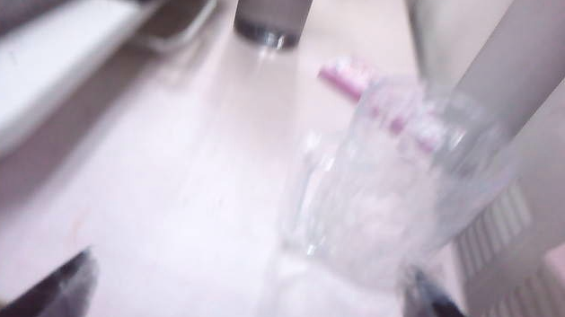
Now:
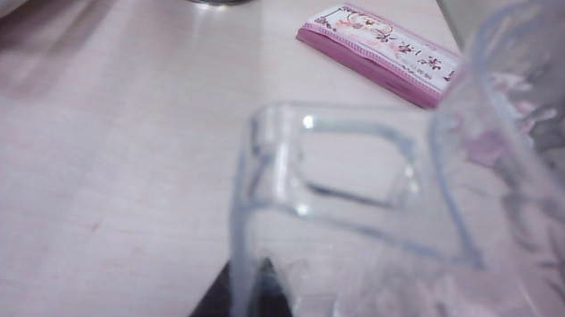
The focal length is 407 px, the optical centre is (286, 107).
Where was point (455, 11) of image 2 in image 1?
[431, 69]
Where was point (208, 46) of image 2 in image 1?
[266, 75]
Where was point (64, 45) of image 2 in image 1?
[190, 67]
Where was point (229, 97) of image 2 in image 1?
[275, 105]
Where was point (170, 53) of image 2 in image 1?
[244, 77]
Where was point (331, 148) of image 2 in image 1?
[328, 139]
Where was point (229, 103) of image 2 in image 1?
[275, 108]
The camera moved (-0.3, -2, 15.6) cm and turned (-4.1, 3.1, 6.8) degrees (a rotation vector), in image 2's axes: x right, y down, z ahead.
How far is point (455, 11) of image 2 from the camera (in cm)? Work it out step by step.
Match in image 1: (431, 69)
Lens distortion: small
With the camera's turn undone = (431, 69) rotated by (4.1, -3.1, -6.8) degrees = (401, 25)
Parallax in x = 401 - 455 = -54 px
Pixels from centre = 401 - 286 = 115 px
Depth = (focal length * move right - pixels from centre * move ahead) / parallax = (407 * (-0.3) - 115 * 15.6) / (-54) = (-122.1 - 1794) / (-54) = -1916.1 / (-54) = 35.5 cm
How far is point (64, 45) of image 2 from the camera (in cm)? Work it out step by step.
Match in image 1: (190, 67)
Lens distortion: small
With the camera's turn undone = (190, 67) rotated by (4.1, -3.1, -6.8) degrees = (160, 50)
Parallax in x = 160 - 64 = 96 px
Pixels from centre = 160 - 286 = -126 px
Depth = (focal length * move right - pixels from centre * move ahead) / parallax = (407 * (-0.3) - (-126) * 15.6) / 96 = (-122.1 - (-1965.6)) / 96 = 1843.5 / 96 = 19.2 cm
